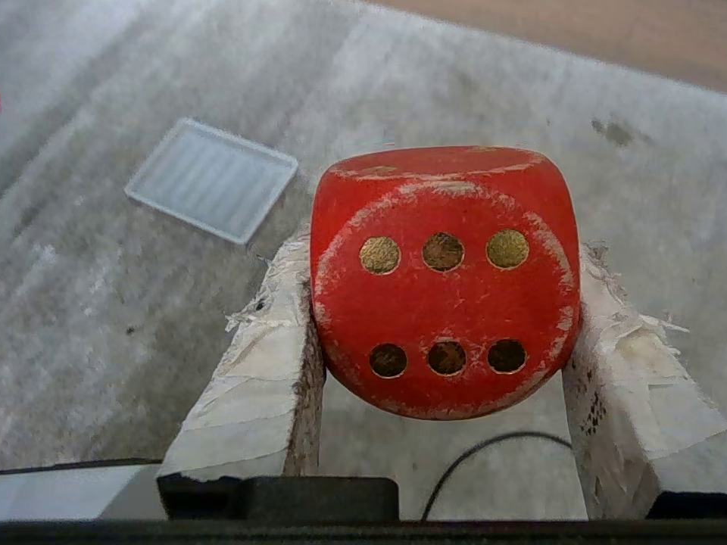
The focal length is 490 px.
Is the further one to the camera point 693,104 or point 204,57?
point 204,57

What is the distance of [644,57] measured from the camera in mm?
878

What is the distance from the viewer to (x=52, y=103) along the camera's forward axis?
1049 millimetres

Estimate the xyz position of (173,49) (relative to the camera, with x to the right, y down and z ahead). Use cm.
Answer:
(-40.6, -47.8, 106.7)

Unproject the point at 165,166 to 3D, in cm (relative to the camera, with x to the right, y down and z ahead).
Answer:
(-36.6, -19.7, 92.4)

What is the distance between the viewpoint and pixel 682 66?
854mm

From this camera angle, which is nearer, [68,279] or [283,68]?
[68,279]

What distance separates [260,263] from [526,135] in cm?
50.5

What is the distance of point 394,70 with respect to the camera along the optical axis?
3.100 feet

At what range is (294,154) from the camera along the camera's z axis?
2.928ft

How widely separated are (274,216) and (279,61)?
0.373 meters

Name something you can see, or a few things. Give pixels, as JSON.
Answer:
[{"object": "red die", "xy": [444, 302]}]

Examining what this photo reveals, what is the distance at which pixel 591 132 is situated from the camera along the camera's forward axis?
0.818 meters

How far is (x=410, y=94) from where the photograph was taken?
3.000 ft

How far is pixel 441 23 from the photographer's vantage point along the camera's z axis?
98.4cm

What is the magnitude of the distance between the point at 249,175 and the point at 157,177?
0.573 ft

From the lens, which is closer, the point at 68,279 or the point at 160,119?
the point at 68,279

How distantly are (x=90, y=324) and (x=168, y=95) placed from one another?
485 mm
